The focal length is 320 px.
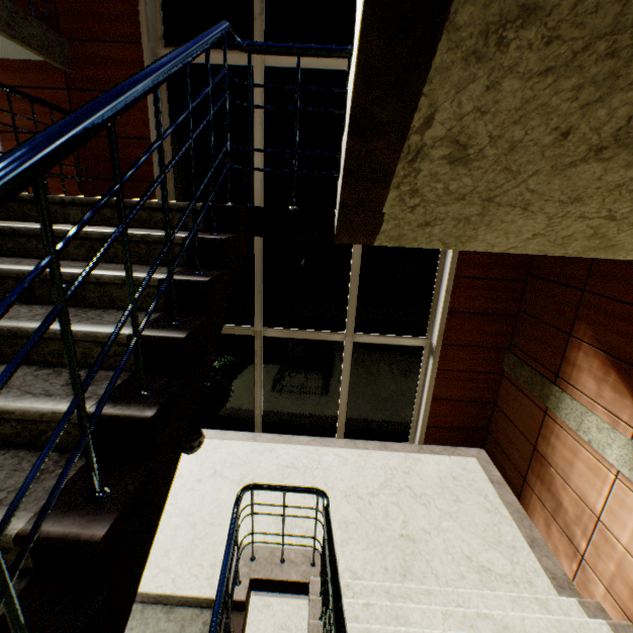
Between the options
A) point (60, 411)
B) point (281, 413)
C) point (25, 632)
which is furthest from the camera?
point (281, 413)

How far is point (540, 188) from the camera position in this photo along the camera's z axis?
147 cm

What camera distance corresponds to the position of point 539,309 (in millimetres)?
4129

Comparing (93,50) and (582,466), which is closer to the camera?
(582,466)

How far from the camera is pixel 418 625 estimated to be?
103 inches

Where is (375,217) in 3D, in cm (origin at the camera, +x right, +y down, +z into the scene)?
(32, -54, 177)

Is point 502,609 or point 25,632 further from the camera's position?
point 502,609

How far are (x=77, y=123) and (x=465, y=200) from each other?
1539mm

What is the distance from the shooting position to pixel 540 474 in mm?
3922

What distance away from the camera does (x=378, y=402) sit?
5278 mm

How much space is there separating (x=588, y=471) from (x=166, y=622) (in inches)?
169

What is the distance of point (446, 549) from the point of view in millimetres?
3608

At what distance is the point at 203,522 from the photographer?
3742mm

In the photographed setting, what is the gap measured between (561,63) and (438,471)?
494cm

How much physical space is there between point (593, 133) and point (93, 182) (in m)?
5.10

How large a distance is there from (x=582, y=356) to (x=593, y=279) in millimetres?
800

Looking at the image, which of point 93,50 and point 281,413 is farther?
point 281,413

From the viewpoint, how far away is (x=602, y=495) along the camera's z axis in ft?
10.1

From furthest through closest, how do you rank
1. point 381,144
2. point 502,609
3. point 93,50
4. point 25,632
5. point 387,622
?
point 93,50
point 502,609
point 387,622
point 381,144
point 25,632

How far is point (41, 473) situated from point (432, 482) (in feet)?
15.3

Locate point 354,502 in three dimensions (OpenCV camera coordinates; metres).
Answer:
(0.48, 2.38, 4.14)

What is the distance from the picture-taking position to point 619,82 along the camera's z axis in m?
1.00

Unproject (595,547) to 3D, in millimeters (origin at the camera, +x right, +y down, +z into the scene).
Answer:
(2669, 2217, 3119)
